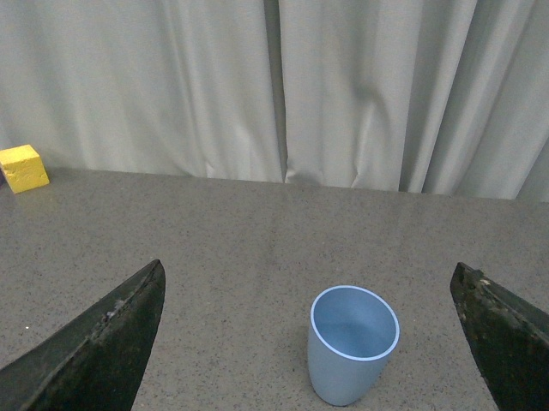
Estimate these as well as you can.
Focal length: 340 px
Range to the surface at (155, 396) (centimetres)?
=> 33.6
Find the small yellow block and give the pixel. Don't guess: give "N/A" if it isn't shown.
=> (22, 168)
Camera-to-surface at (40, 75) range (centimetres)?
=> 59.3
